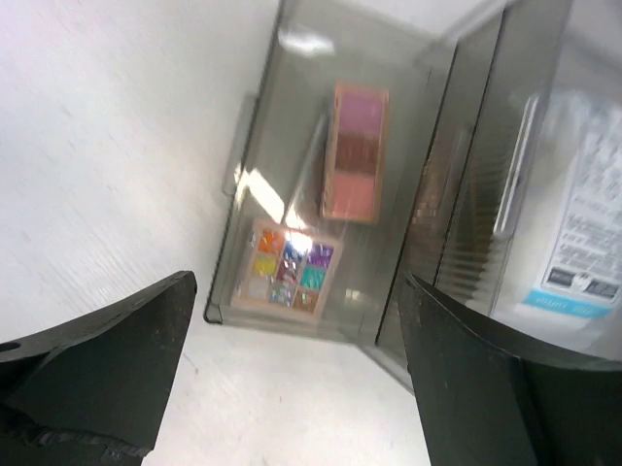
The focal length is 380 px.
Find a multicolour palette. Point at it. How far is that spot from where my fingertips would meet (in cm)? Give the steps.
Where the fingertips would meet: pixel (295, 281), depth ≈ 14.9 cm
Multicolour palette: pixel (288, 272), depth ≈ 29.1 cm
Forward = object depth − fingertip depth = 29.1 − 14.9 = 14.2 cm
Right of the fingertips ≈ -1.1 cm
Down from the fingertips ≈ 0.9 cm
Straight-line distance = √(forward² + right² + down²) = √(14.2² + (-1.1)² + 0.9²) = 14.3 cm
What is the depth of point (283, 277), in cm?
29.2
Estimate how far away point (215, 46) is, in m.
0.293
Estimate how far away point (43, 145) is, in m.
0.264
